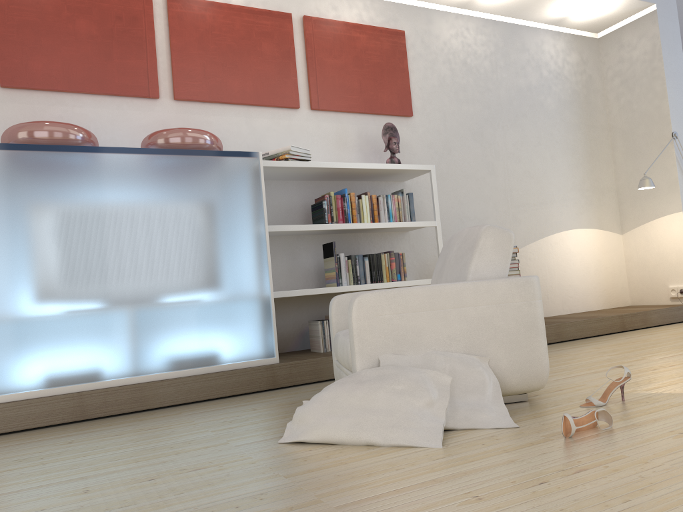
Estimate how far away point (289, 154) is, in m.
4.481
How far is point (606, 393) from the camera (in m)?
2.528
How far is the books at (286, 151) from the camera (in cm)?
449.6
